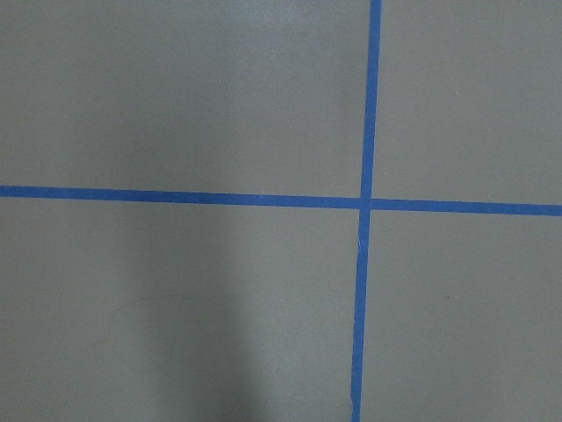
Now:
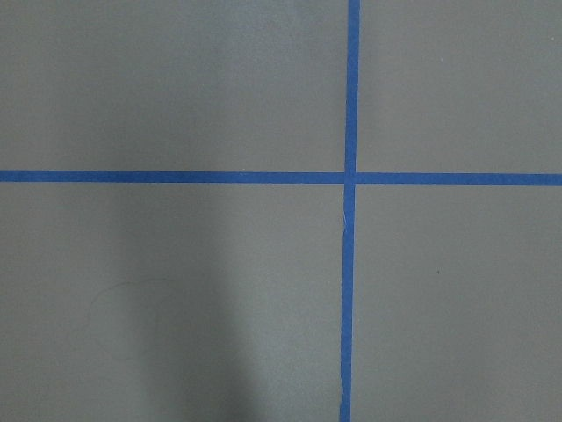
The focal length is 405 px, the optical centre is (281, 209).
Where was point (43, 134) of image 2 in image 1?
[70, 153]
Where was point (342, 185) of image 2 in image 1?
[357, 211]
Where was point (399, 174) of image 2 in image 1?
[413, 201]
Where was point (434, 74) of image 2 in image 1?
[449, 106]
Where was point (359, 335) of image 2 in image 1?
[370, 356]
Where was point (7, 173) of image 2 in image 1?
[34, 190]
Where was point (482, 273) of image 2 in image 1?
[491, 299]
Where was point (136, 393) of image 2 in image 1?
[151, 406]
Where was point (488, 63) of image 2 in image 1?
[502, 97]
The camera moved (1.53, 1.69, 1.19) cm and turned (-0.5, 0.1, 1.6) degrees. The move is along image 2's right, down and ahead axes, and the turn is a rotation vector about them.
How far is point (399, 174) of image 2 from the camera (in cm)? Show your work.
In image 1: (413, 201)
Lens distortion: small
Corrected for the turn = (413, 201) rotated by (0.5, -0.1, -1.6) degrees = (412, 194)
Parallax in y = 194 − 174 = 20 px
Pixels from centre = 194 − 209 = -15 px
Depth = (focal length × move down − pixels from centre × move ahead) ÷ parallax = (405 × 1.69 − (-15) × 1.19) ÷ 20 = (684.45 − (-17.85)) ÷ 20 = 702.3 ÷ 20 = 35.1 cm
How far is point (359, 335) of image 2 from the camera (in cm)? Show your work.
In image 1: (370, 356)
Lens distortion: small
Corrected for the turn = (370, 356) rotated by (0.5, -0.1, -1.6) degrees = (373, 349)
Parallax in x = 373 − 359 = 14 px
Pixels from centre = 373 − 281 = 92 px
Depth = (focal length × move right − pixels from centre × move ahead) ÷ parallax = (405 × 1.53 − 92 × 1.19) ÷ 14 = (619.65 − 109.48) ÷ 14 = 510.17 ÷ 14 = 36.4 cm
